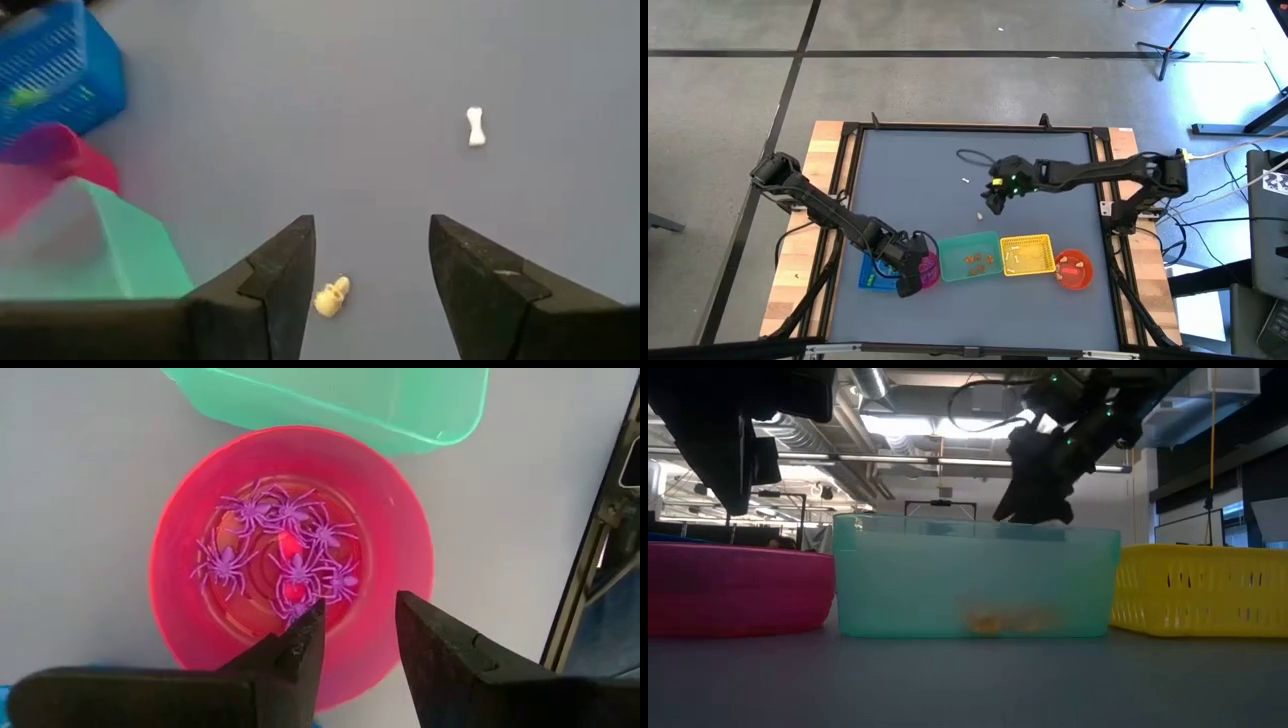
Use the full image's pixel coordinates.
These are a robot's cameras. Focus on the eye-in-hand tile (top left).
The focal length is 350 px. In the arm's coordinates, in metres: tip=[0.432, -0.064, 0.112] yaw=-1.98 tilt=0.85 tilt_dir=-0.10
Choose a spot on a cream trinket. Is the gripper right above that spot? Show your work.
Cream trinket: at (332, 297)
Where the gripper would land: (417, 283)
Offset right in the picture ~ -0.048 m
Offset up in the picture ~ -0.008 m
Picture right, in the arm's axes = (cos(yaw), sin(yaw)) = (cos(-1.98), sin(-1.98)) = (-0.398, -0.917)
Picture up, in the arm's axes = (-sin(yaw), cos(yaw)) = (0.917, -0.398)
Move = offset right * picture right + offset up * picture up = -0.048 * (-0.398, -0.917) + (-0.008) * (0.917, -0.398) = (0.012, 0.047) m
Target = tip + move = (0.432, -0.064) + (0.012, 0.047) = (0.444, -0.017) m
Length of the move = sqrt(0.012**2 + 0.047**2) = 0.049 m
Lined up (within 0.02 m)? 0.049 >= 0.02, so no
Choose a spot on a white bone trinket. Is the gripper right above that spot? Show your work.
White bone trinket: at (476, 127)
Where the gripper would land: (417, 283)
Offset right in the picture ~ 0.046 m
Offset up in the picture ~ 0.092 m
Picture right, in the arm's axes = (cos(yaw), sin(yaw)) = (cos(-1.98), sin(-1.98)) = (-0.398, -0.917)
Picture up, in the arm's axes = (-sin(yaw), cos(yaw)) = (0.917, -0.398)
Move = offset right * picture right + offset up * picture up = 0.046 * (-0.398, -0.917) + 0.092 * (0.917, -0.398) = (0.066, -0.079) m
Target = tip + move = (0.432, -0.064) + (0.066, -0.079) = (0.498, -0.143) m
Length of the move = sqrt(0.066**2 + (-0.079)**2) = 0.103 m
Lined up (within 0.02 m)? 0.103 >= 0.02, so no
